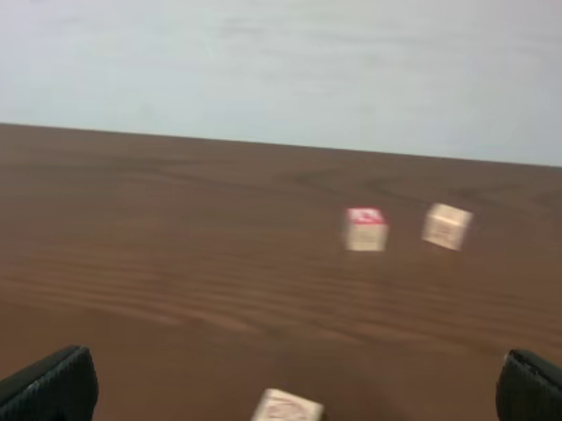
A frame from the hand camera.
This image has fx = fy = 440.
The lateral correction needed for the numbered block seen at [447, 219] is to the right.
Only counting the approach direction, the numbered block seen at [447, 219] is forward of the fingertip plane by 0.303 metres.
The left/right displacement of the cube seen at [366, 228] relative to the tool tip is 0.068 metres right.
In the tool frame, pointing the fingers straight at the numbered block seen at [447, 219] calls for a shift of 0.146 metres right and 0.117 metres down.
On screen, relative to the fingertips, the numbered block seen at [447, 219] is higher.
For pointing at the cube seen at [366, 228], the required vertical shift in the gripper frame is down.
